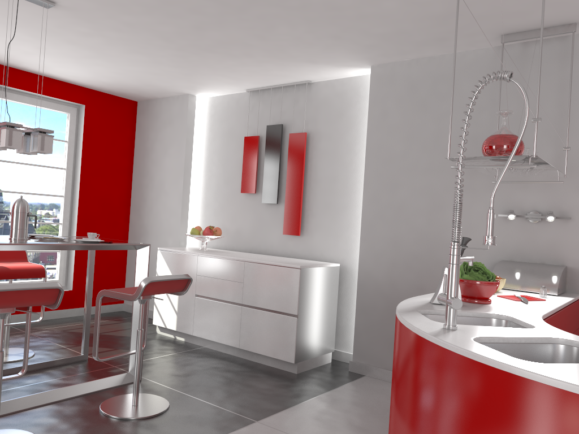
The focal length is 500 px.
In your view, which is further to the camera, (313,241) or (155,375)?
(313,241)

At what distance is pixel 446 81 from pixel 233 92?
247 centimetres

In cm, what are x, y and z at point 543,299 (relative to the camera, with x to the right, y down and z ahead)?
(143, 46, 282)

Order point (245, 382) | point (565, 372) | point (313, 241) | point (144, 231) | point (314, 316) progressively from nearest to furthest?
point (565, 372) < point (245, 382) < point (314, 316) < point (313, 241) < point (144, 231)

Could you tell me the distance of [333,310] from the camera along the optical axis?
14.7 feet

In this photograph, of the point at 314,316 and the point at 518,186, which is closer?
the point at 518,186

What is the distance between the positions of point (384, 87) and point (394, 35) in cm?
64

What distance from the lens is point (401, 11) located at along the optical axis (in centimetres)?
317

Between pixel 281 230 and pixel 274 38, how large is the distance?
1952mm

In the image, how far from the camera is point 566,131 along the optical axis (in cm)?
334

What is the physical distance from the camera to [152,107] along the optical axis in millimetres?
6050

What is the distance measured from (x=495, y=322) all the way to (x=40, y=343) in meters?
3.91

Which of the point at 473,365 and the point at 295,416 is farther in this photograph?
the point at 295,416

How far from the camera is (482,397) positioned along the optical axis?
1.42 metres

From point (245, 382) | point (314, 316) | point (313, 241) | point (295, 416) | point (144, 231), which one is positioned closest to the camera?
point (295, 416)

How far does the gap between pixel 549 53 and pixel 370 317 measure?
2.36 meters

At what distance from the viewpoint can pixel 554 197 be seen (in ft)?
11.1

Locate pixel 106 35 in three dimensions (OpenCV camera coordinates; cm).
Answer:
(-144, -143, 395)

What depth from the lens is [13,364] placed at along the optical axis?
12.6ft

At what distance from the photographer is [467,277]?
8.20ft

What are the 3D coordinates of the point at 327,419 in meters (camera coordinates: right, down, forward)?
(0.24, 1.28, 3.16)

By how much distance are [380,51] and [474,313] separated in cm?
241

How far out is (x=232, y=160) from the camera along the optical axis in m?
5.50
